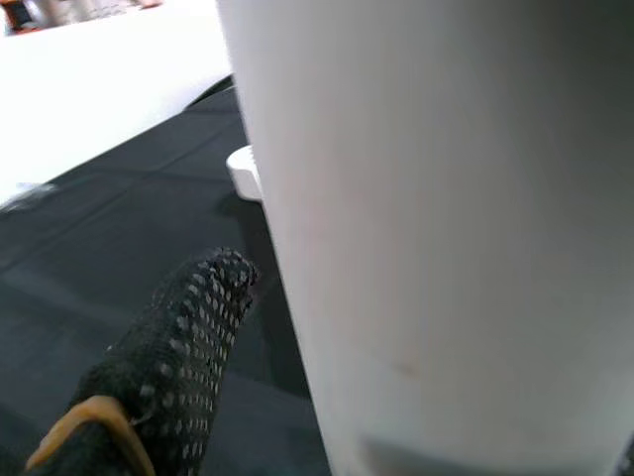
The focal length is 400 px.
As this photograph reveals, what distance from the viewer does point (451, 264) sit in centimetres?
5.4

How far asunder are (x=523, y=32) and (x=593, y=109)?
0.037 ft

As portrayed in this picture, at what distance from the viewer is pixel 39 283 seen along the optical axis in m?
0.295

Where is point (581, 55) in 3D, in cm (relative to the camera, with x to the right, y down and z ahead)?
(2.6, -1.7, 3.9)

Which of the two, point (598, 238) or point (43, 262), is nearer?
point (598, 238)

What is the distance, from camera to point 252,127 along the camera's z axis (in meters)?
0.061

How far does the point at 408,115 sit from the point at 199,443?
0.058 m

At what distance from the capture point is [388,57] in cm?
4.3

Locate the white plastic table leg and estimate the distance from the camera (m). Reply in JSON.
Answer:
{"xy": [437, 227], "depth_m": 0.052}

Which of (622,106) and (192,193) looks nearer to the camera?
(622,106)

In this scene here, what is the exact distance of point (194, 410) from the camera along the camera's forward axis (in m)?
0.063

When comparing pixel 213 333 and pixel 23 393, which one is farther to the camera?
pixel 23 393

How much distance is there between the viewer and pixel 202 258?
8.3 cm

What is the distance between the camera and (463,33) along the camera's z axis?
0.040 meters

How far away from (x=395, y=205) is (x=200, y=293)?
0.040m

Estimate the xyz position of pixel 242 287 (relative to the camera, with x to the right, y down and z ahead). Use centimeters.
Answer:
(-1.6, 1.2, 8.6)

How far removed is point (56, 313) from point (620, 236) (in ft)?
0.971

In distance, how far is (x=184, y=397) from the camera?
61mm
